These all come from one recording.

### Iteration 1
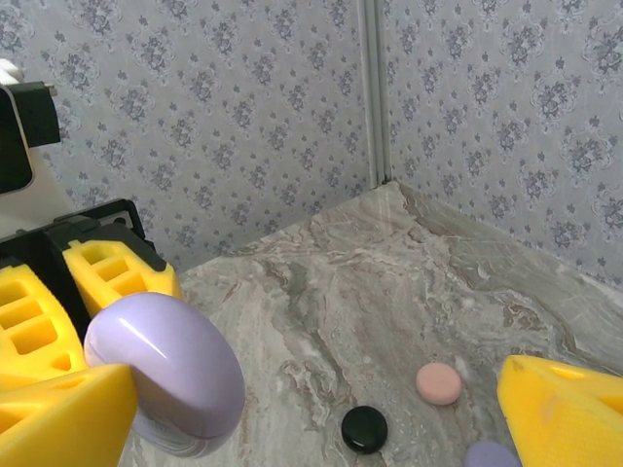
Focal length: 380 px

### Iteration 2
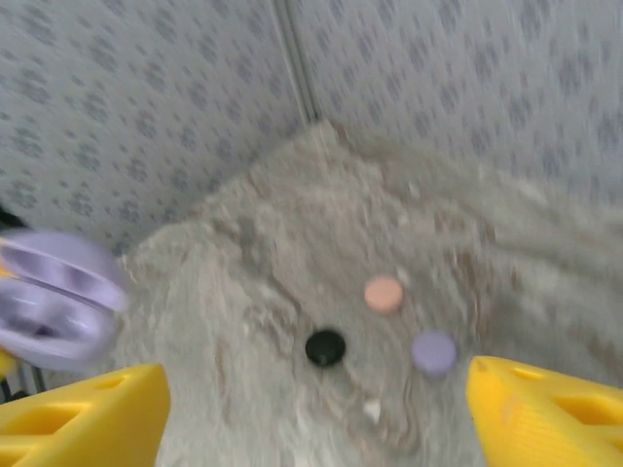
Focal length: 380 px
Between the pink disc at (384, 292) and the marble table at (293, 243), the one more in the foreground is the pink disc.
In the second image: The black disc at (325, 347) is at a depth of 447 mm.
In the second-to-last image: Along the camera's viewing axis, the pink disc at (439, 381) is 426 mm out.
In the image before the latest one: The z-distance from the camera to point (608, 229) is 517 mm.
